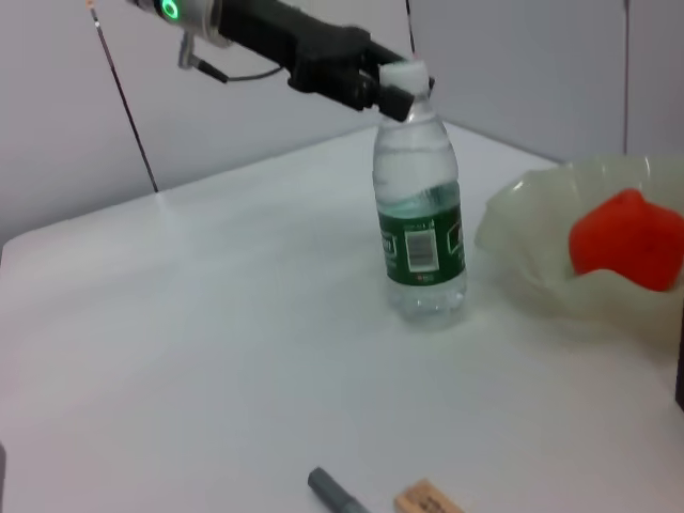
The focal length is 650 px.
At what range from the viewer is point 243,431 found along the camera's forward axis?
1.384 ft

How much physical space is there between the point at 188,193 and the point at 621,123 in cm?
51.7

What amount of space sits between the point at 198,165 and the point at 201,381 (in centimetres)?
46.8

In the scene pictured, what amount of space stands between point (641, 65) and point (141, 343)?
0.486 meters

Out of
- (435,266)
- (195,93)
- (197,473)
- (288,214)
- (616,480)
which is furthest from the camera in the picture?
(195,93)

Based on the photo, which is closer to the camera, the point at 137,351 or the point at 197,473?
the point at 197,473

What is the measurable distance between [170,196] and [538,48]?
1.577ft

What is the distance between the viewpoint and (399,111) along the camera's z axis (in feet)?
1.407

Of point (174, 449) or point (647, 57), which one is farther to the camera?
point (647, 57)

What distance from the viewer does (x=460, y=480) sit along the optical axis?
35.7cm

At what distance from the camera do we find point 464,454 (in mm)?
373

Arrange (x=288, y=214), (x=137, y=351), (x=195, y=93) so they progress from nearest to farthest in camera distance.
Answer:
(x=137, y=351), (x=288, y=214), (x=195, y=93)

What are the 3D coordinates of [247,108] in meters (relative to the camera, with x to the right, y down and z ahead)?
(-0.137, -0.202, 0.874)

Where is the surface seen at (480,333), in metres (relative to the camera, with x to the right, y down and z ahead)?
(0.095, 0.055, 0.470)

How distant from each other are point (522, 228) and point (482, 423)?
19.9cm

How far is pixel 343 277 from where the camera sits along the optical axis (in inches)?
22.78

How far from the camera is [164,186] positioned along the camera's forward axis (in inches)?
34.46

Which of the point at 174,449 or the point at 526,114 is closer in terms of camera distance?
the point at 174,449

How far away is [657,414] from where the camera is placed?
375 mm

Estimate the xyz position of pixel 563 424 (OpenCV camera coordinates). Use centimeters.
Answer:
(12.5, 9.7, 38.0)

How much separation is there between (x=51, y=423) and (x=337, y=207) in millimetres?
365

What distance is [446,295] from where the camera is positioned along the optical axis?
476mm

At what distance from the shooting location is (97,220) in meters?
0.812
